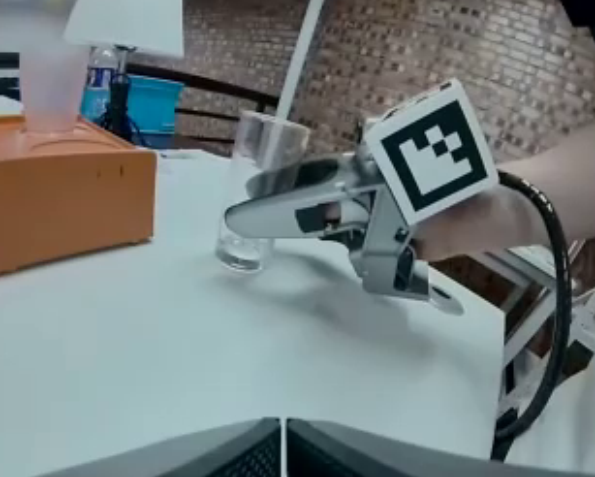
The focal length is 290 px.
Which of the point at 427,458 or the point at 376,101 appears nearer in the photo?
the point at 427,458

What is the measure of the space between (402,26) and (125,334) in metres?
2.361

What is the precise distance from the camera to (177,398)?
13.1cm

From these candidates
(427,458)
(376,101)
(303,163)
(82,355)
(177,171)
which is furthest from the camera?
(376,101)

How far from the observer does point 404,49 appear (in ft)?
5.867

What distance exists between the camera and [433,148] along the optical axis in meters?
0.164

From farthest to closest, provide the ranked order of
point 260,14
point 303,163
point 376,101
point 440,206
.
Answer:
point 260,14 → point 376,101 → point 303,163 → point 440,206

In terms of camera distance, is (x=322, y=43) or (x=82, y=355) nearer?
(x=82, y=355)

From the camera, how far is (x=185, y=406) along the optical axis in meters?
0.128

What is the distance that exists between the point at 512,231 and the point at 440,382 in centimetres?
13.1

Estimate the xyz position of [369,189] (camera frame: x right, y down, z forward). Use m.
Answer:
(0.046, -0.032, 0.185)

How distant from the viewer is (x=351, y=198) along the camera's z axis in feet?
0.659

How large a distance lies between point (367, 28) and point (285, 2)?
862 mm

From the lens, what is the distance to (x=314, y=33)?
207.2 centimetres

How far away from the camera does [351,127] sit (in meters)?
2.103

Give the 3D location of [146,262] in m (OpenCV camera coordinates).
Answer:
(-0.127, 0.018, 0.228)

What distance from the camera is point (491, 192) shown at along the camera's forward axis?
0.196 meters

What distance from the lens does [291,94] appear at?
222.5cm

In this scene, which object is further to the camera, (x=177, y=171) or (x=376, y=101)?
(x=376, y=101)

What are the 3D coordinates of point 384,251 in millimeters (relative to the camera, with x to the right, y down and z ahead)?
(64, 9, 211)

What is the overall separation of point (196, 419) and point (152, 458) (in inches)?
2.84

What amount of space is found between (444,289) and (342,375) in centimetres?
24.7

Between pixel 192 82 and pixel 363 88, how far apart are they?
1.166 m
